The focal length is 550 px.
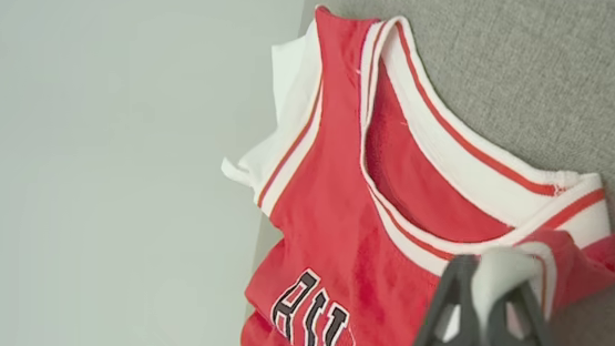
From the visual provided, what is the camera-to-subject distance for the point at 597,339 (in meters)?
0.14

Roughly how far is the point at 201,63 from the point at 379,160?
17.21 inches

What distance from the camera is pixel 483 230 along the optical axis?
19.2 centimetres

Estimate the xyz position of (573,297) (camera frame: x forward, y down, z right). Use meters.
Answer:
(0.147, 0.036, 0.077)

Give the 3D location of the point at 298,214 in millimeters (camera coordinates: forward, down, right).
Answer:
(338, 25, -4)

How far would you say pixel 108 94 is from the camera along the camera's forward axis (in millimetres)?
652

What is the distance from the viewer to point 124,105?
2.165ft

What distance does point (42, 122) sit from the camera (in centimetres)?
63.5

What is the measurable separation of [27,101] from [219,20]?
199 millimetres

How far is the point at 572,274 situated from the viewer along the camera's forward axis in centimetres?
14.3

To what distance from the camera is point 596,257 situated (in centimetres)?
14.2

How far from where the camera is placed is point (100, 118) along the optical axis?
66.0 cm

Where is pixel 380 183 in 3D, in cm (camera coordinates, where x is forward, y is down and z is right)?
(25.1, 0.4, 3.3)

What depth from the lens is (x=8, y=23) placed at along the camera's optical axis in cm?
59.5
